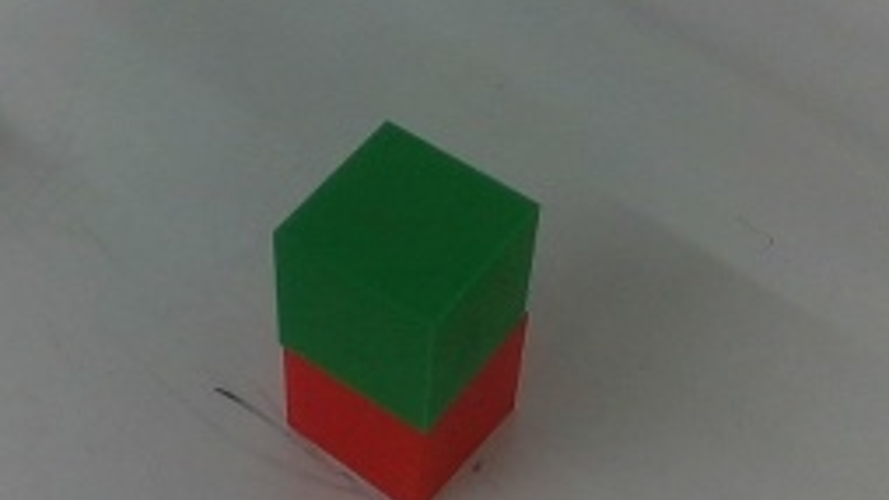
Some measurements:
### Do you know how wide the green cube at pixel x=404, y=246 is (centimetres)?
Best guess: 7 centimetres.

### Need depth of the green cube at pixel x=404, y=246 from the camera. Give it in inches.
Looks like 15 inches.

